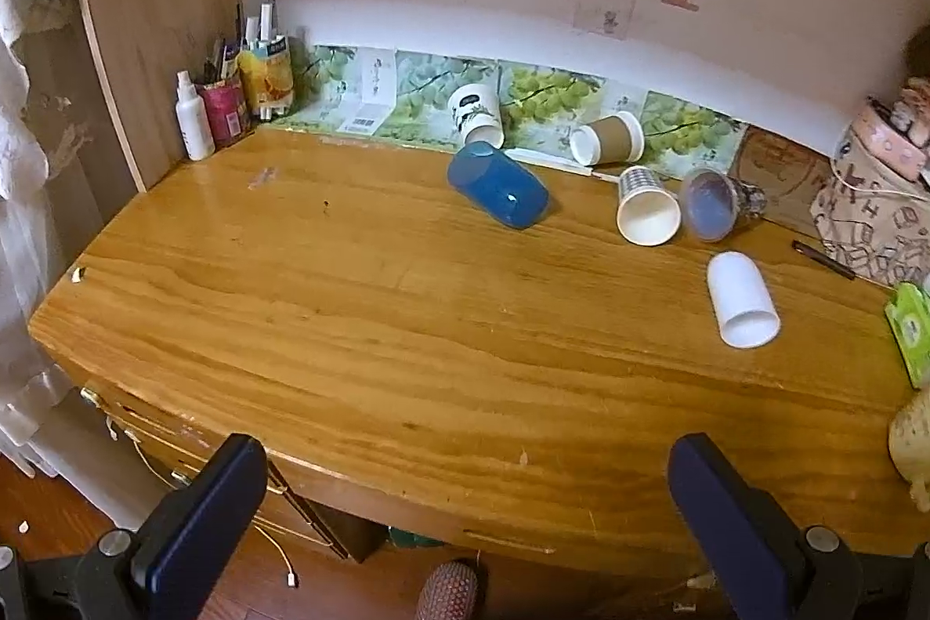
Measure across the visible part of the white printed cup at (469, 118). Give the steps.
Physical size ≈ 6.3 cm
Opposite edges: (452, 121), (500, 113)
Size in pixels = √((500 - 452)² + (121 - 113)²) = 49 px
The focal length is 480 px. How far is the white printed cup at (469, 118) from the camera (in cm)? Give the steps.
Depth = focal length · physical size / size in pixels = 480 · 6.3 / 49 = 61.7 cm
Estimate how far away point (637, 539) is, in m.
0.307
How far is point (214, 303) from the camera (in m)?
0.430
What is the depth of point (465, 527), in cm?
35.9
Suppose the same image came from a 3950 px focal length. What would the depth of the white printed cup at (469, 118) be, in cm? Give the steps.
Depth = focal length · physical size / size in pixels = 3950 · 6.3 / 49 = 507.9 cm
